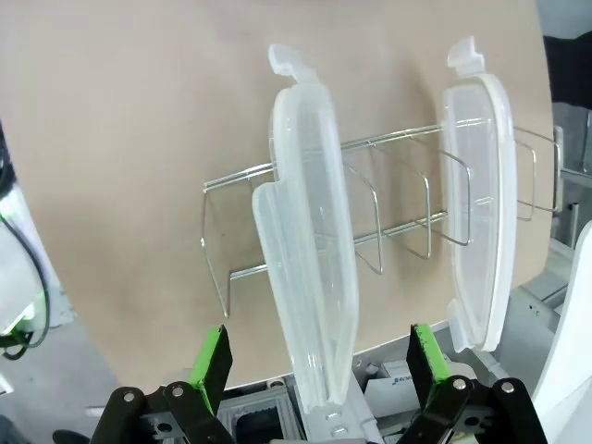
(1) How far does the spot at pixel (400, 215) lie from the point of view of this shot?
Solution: About 31.8 cm
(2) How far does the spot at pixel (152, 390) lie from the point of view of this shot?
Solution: About 34.3 cm
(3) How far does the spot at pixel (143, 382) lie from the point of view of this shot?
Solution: About 33.8 cm
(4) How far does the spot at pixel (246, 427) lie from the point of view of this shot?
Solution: About 128.6 cm
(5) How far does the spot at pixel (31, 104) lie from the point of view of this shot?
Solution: About 22.1 cm
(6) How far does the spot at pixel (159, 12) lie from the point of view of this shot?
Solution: About 21.9 cm
